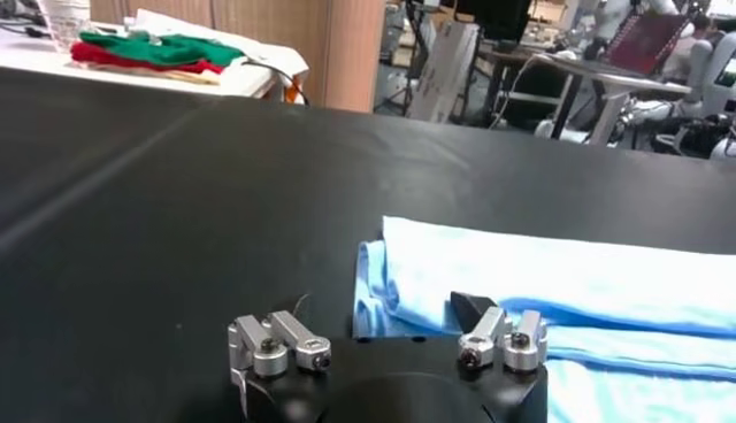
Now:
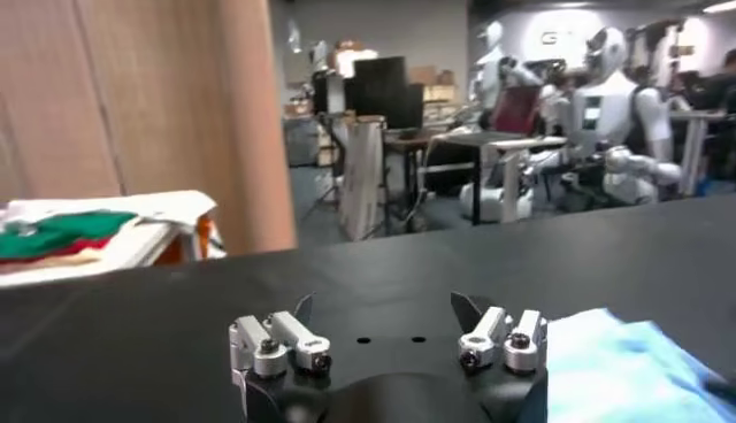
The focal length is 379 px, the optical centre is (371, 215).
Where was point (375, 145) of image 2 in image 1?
[466, 51]
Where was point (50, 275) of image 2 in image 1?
[178, 86]
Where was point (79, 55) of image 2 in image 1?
out of view
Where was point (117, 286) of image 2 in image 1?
[243, 109]
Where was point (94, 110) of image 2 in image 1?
out of view
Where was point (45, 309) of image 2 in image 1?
[185, 111]
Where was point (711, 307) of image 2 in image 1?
out of view
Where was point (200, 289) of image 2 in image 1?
[321, 130]
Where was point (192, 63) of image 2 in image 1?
out of view
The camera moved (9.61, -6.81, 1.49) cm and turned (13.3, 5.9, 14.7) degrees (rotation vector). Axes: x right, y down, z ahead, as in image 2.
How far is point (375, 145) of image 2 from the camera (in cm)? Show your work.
Match in image 1: (466, 51)
Lens distortion: small
Without the rotation = (466, 51) rotated by (-13.3, -5.9, -14.7) degrees = (390, 136)
Shift in x = 390 - 375 = 15 px
Pixels from centre = 390 - 371 = 19 px
Depth = (focal length * move right - pixels from centre * move ahead) / shift = (379 * 9.61 - 19 * 1.49) / 15 = (3642.19 - 28.31) / 15 = 3613.88 / 15 = 240.9 cm
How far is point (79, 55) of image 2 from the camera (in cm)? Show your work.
Match in image 1: out of view, so can't triangulate
Depth: about 135.4 cm
